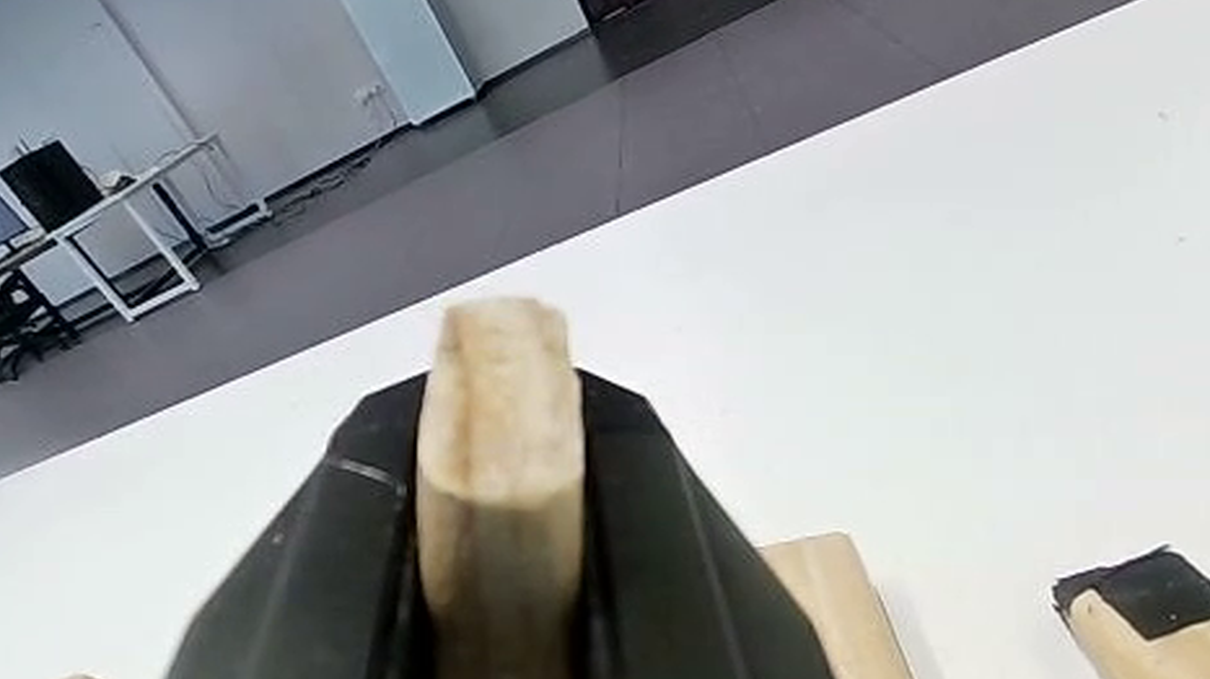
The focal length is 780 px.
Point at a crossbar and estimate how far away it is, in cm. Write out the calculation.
Position in the image: (498, 527)
Endpoints: (428, 606), (573, 606)
Apparent size = 573 - 428 = 145 px
True size ≈ 1.2 cm
Depth = focal length · true size / apparent size = 780 · 1.2 / 145 = 6.5 cm
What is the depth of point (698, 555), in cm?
6.3
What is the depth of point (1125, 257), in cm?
22.9
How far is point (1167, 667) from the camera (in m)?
0.130
